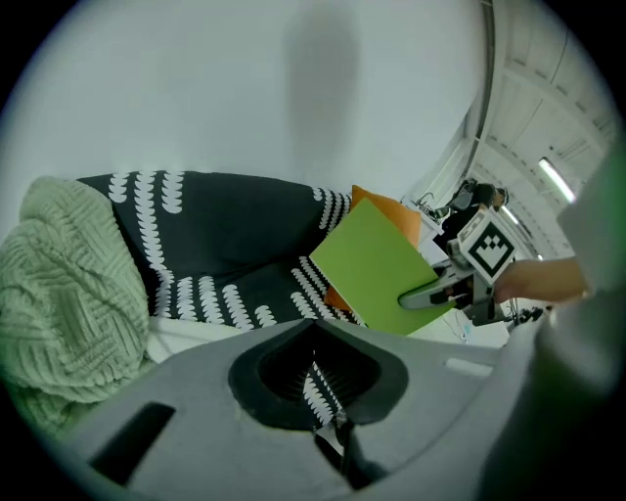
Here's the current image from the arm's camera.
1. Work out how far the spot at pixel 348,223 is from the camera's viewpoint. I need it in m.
Around 0.255 m.
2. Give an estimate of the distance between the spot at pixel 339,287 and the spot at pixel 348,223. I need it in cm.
Straight line: 11.9 cm.
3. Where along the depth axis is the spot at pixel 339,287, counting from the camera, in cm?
I'd estimate 27.0 cm.
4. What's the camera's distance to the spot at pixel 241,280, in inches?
The camera is 18.0 in from the spot at pixel 241,280.
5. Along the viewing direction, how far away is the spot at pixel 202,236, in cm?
34.4 cm, roughly.
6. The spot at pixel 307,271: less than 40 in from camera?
yes
